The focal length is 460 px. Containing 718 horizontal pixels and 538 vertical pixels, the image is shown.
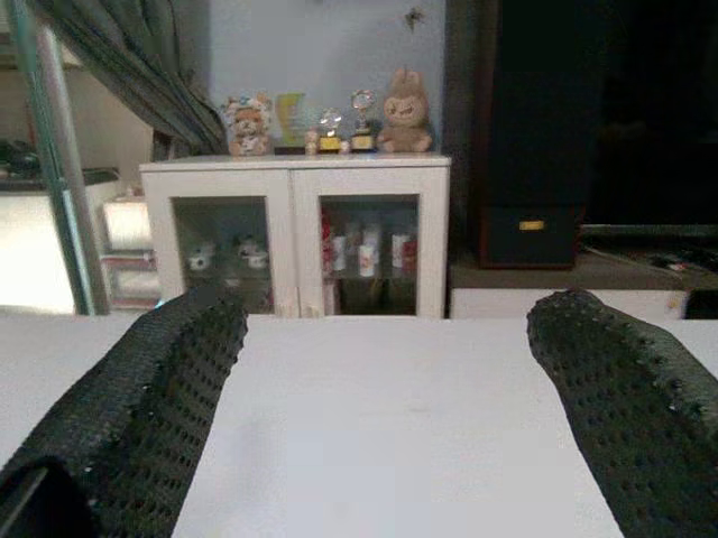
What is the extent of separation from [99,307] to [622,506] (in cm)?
156.6

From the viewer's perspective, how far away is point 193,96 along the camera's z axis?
1.167m

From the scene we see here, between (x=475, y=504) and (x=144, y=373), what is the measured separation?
30.7 cm

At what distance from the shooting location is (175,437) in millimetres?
71

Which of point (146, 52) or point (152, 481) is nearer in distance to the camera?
point (152, 481)

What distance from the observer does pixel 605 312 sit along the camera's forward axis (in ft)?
0.284

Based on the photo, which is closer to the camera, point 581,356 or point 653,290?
point 581,356

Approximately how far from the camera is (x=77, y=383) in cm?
6.5

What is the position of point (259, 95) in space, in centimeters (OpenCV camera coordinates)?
(-24.1, -42.7, 113.7)

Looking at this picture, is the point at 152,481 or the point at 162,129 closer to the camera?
the point at 152,481

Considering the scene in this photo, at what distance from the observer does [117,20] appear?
1.112 m

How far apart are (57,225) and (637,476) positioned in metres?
1.557

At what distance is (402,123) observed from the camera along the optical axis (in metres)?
1.124

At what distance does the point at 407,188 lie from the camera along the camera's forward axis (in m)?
0.960

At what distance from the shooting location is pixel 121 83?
1161 mm

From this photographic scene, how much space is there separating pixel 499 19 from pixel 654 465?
95.8 centimetres

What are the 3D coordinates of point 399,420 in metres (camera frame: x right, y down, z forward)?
(0.039, 0.137, 0.400)
